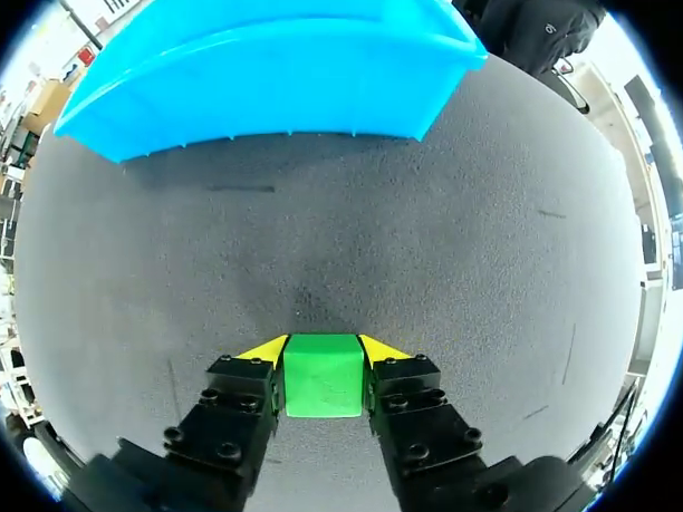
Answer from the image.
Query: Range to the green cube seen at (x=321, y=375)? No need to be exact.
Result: 0.08 m
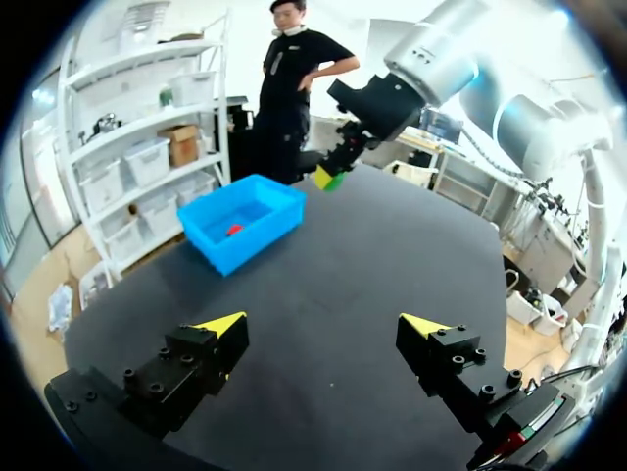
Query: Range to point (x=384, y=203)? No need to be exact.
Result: 0.60 m
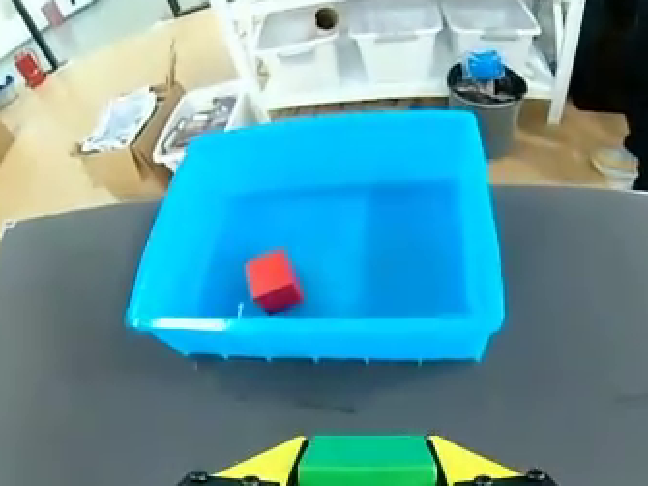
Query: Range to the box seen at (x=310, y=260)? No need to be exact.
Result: 0.31 m
